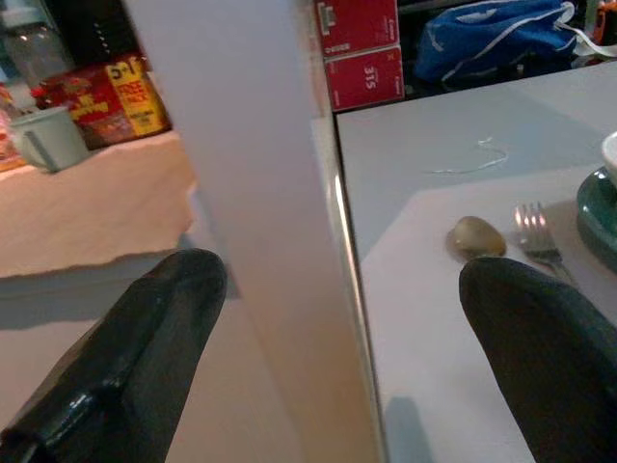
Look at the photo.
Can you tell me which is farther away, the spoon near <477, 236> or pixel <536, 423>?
The spoon near <477, 236>

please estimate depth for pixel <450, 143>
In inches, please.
20.1 in

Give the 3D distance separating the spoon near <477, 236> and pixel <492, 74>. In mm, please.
600 mm

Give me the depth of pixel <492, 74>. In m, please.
0.773 m

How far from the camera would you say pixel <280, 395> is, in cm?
39.3 cm

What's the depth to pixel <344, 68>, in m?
0.742 m

